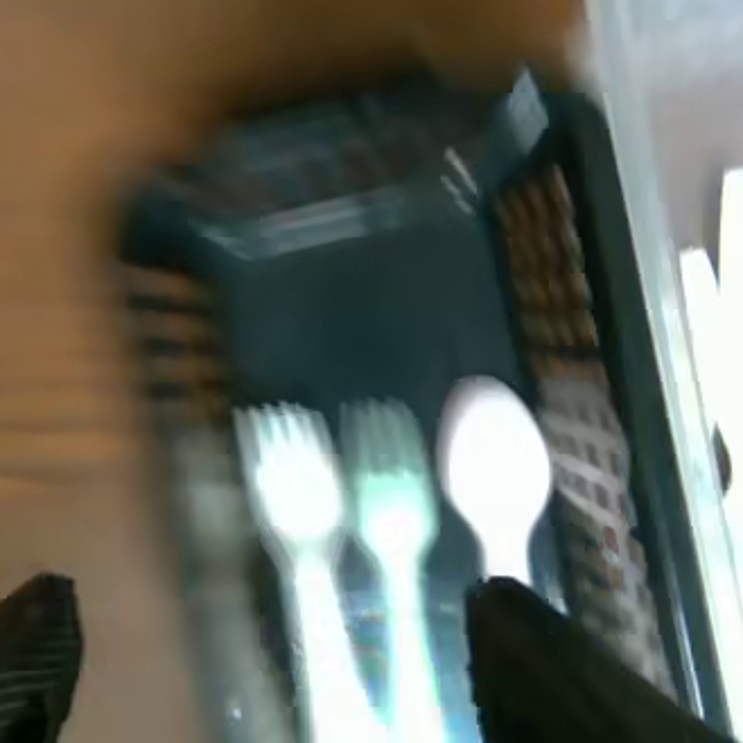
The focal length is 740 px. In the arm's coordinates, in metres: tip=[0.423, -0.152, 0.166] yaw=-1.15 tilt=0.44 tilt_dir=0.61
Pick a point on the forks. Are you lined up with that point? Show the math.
Forks: pixel (294, 491)
Spot straight below the gripper: (302, 439)
Offset right in the image ≈ -0.002 m
Offset up in the image ≈ -0.019 m
Image right, in the arm's axes = (cos(yaw), sin(yaw)) = (cos(-1.15), sin(-1.15)) = (0.408, -0.913)
Image up, in the arm's axes = (-sin(yaw), cos(yaw)) = (0.913, 0.408)
Move = offset right * image right + offset up * image up = -0.002 * (0.408, -0.913) + (-0.019) * (0.913, 0.408) = (-0.018, -0.006) m
Goal = tip + move = (0.423, -0.152) + (-0.018, -0.006) = (0.405, -0.158) m
Distance to move = sqrt((-0.018)^2 + (-0.006)^2) = 0.019 m
Lined up (within 0.02 m)? 0.019 < 0.02, so yes
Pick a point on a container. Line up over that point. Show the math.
Container: pixel (213, 175)
Spot straight below the gripper: (302, 439)
Offset right in the image ≈ -0.034 m
Offset up in the image ≈ 0.096 m
Image right, in the arm's axes = (cos(yaw), sin(yaw)) = (cos(-1.15), sin(-1.15)) = (0.408, -0.913)
Image up, in the arm's axes = (-sin(yaw), cos(yaw)) = (0.913, 0.408)
Move = offset right * image right + offset up * image up = -0.034 * (0.408, -0.913) + 0.096 * (0.913, 0.408) = (0.074, 0.070) m
Goal = tip + move = (0.423, -0.152) + (0.074, 0.070) = (0.497, -0.082) m
Distance to move = sqrt(0.074^2 + 0.070^2) = 0.102 m
Lined up before moving (within 0.02 m)? 0.102 >= 0.02, so no
